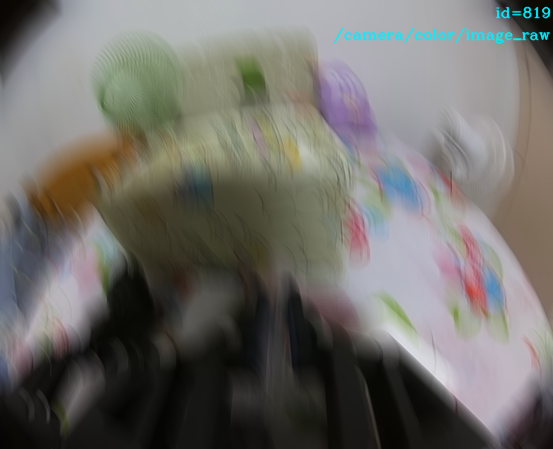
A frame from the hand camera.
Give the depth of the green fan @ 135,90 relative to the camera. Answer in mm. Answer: 277 mm, roughly.
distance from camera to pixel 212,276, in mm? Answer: I'd say 174 mm.
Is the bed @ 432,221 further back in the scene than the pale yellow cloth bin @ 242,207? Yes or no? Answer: yes
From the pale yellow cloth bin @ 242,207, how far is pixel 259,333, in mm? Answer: It comes to 73 mm.
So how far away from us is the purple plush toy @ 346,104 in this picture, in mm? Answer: About 414 mm.
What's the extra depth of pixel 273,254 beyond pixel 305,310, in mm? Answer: Pixel 273,254 is farther by 56 mm.
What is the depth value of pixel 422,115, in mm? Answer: Roughly 516 mm.
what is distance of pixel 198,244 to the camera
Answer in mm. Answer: The camera is 148 mm from pixel 198,244.
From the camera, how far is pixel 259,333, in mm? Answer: The camera is 79 mm from pixel 259,333.
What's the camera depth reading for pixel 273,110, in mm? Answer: Maybe 535 mm.
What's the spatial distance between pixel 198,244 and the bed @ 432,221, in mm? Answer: Around 251 mm.
